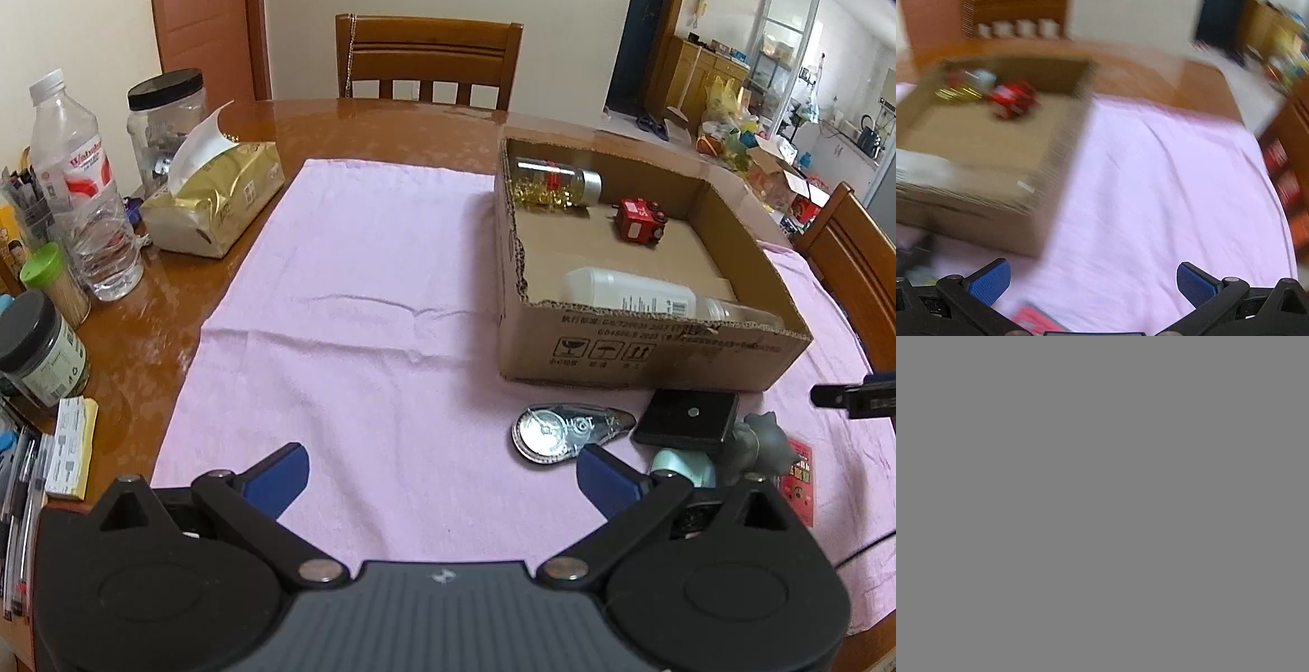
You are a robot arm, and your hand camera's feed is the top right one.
The camera is separated from the spot at pixel column 1170, row 331 by 2.3 inches.
The depth at the spot at pixel column 1162, row 0 is 62.3 inches.
Of the red card at column 1034, row 318 and the spot at pixel column 1139, row 242, the more remote from the camera is the spot at pixel column 1139, row 242.
Relative to the camera, the spot at pixel column 977, row 75 sits at a depth of 12.3 inches.
Checking the spot at pixel column 911, row 315 against the spot at pixel column 1142, row 7, the one with less depth is the spot at pixel column 911, row 315.
The spot at pixel column 1095, row 72 sits 11.4 inches from the camera.
The spot at pixel column 1162, row 0 lies at a distance from the red card at column 1034, row 318 of about 79.5 inches.
The 3D distance between the spot at pixel column 911, row 315 and the spot at pixel column 1142, row 7 comes to 81.2 inches.
